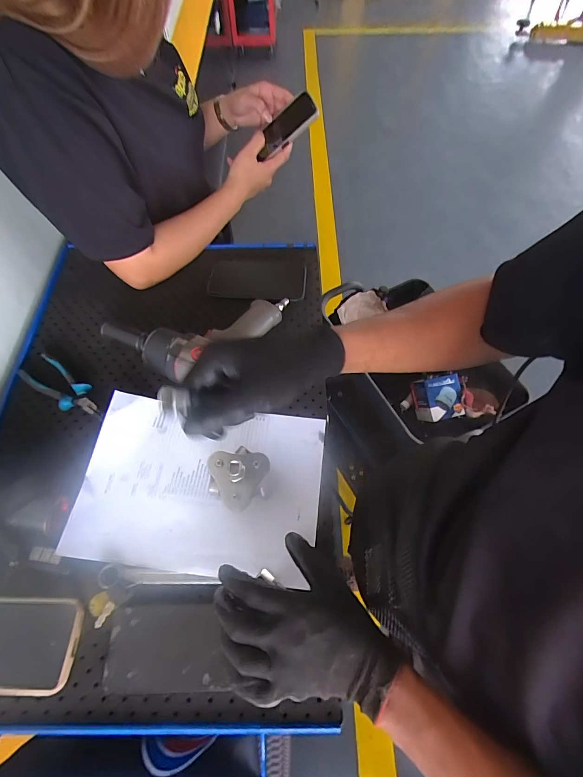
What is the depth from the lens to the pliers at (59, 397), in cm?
51.7
